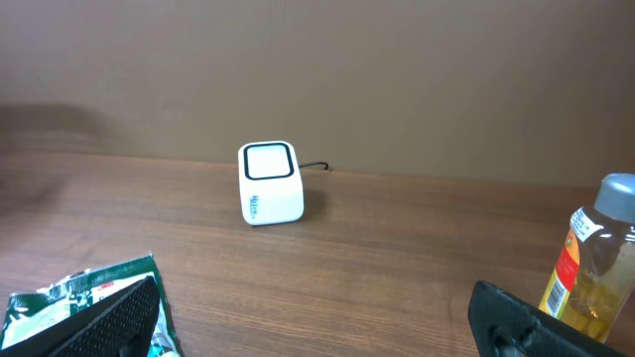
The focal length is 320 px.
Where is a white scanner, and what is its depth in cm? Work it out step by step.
Pixel: (272, 194)
Opposite edges: (239, 185), (300, 180)
Apparent span = sqrt((300 - 239)**2 + (185 - 180)**2) = 61 px
Physical span ~ 8.7 cm
Depth = focal length * physical span / apparent span = 320 * 8.7 / 61 = 45.6 cm
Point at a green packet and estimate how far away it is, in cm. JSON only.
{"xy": [36, 310], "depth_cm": 32.8}
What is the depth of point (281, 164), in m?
0.49
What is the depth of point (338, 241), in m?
0.43
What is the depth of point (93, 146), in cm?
74.7
